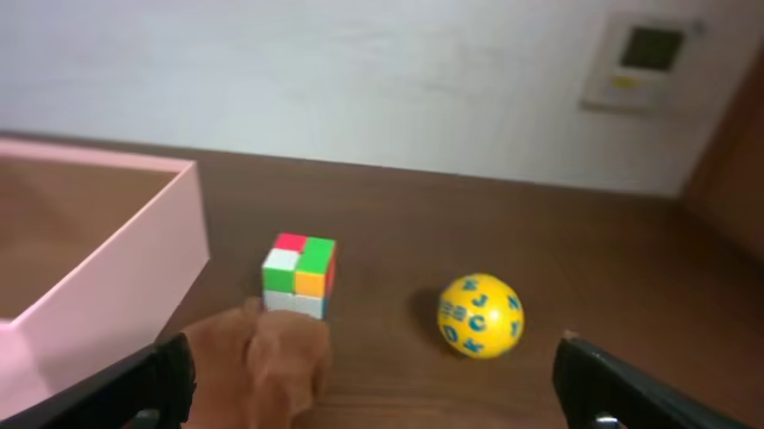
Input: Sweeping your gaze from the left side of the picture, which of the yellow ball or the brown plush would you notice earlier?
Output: the brown plush
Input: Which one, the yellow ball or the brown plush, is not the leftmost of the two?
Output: the yellow ball
